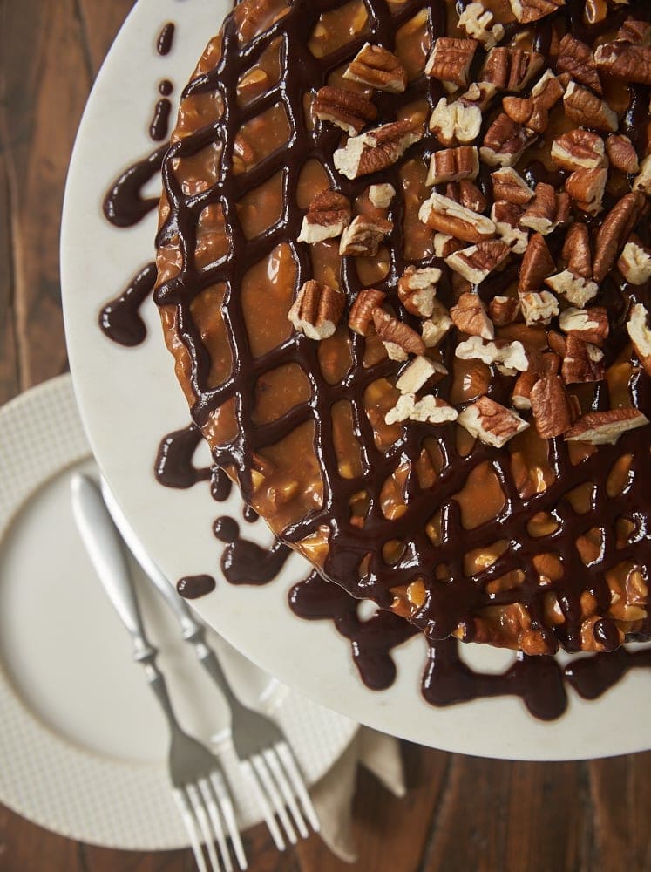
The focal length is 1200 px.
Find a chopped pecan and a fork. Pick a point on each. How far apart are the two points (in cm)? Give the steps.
Chopped pecan: at (376, 148), depth ~ 38.6 cm
Fork: at (245, 722), depth ~ 49.3 cm
Gap in the image plane ~ 21.6 cm
Depth gap = 49.3 - 38.6 = 10.7 cm
Distance = sqrt(gap in the image plane**2 + depth gap**2) = sqrt(21.6**2 + 10.7**2) = 24.1 cm
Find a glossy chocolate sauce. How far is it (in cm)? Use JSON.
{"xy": [128, 309], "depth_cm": 43.7}
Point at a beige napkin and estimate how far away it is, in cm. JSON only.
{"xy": [345, 784], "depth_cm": 51.1}
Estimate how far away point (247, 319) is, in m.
0.396
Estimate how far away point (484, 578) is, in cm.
40.2
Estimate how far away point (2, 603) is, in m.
0.497
